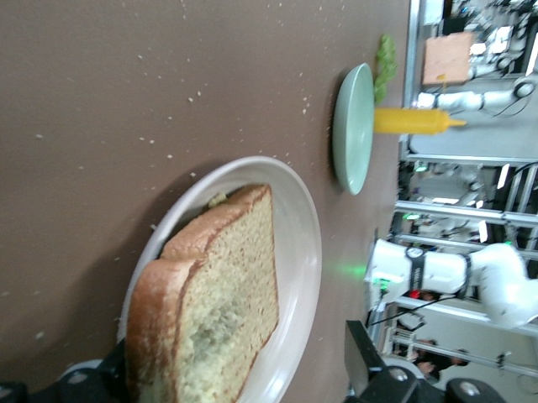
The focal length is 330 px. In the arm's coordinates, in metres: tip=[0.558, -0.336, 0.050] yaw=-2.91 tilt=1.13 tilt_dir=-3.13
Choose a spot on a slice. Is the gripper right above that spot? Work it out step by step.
Slice: at (203, 318)
Where the gripper would land: (242, 325)
Error right in the image ~ -0.033 m
Error up in the image ~ 0.027 m
Image right, in the arm's axes = (cos(yaw), sin(yaw)) = (cos(-2.91), sin(-2.91)) = (-0.973, -0.230)
Image up, in the arm's axes = (-sin(yaw), cos(yaw)) = (0.230, -0.973)
Move = error right * image right + error up * image up = -0.033 * (-0.973, -0.230) + 0.027 * (0.230, -0.973) = (0.038, -0.019) m
Goal = tip + move = (0.558, -0.336) + (0.038, -0.019) = (0.596, -0.355) m
Length of the move = sqrt(0.038**2 + (-0.019)**2) = 0.042 m
Lined up (within 0.02 m)? 0.042 >= 0.02, so no
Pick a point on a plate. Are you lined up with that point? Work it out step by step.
Plate: at (298, 235)
Where the gripper would land: (242, 325)
Error right in the image ~ 0.127 m
Error up in the image ~ 0.000 m
Image right, in the arm's axes = (cos(yaw), sin(yaw)) = (cos(-2.91), sin(-2.91)) = (-0.973, -0.230)
Image up, in the arm's axes = (-sin(yaw), cos(yaw)) = (0.230, -0.973)
Move = error right * image right + error up * image up = 0.127 * (-0.973, -0.230) + 0.000 * (0.230, -0.973) = (-0.124, -0.029) m
Goal = tip + move = (0.558, -0.336) + (-0.124, -0.029) = (0.434, -0.365) m
Length of the move = sqrt((-0.124)**2 + (-0.029)**2) = 0.127 m
Lined up (within 0.02 m)? 0.127 >= 0.02, so no
